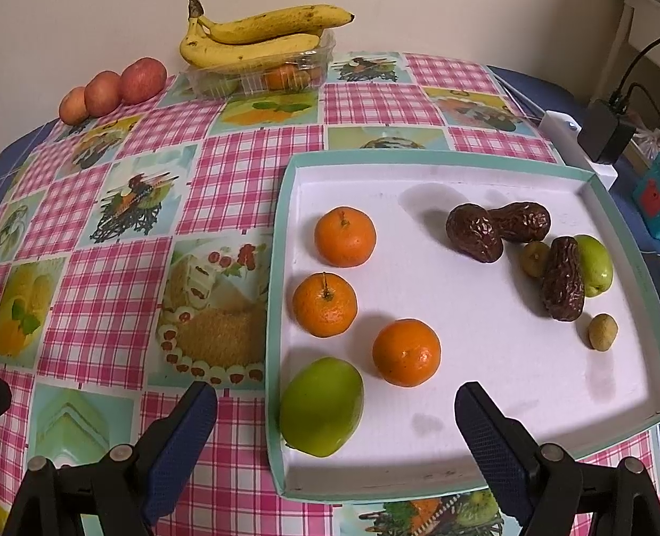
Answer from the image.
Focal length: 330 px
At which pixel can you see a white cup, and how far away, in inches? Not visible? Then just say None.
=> None
Depth reading at the round green fruit at column 322, row 406? Use a full sentence. Not visible? Then just say None.
=> The camera is 5.3 inches from the round green fruit at column 322, row 406.
How far is point column 355, row 60 to point column 331, row 419? Tell me briefly.
=> Approximately 18.2 inches.
Which one's nearer, point column 487, row 501 or point column 223, row 159? Tell me briefly.
=> Point column 487, row 501 is the nearer one.
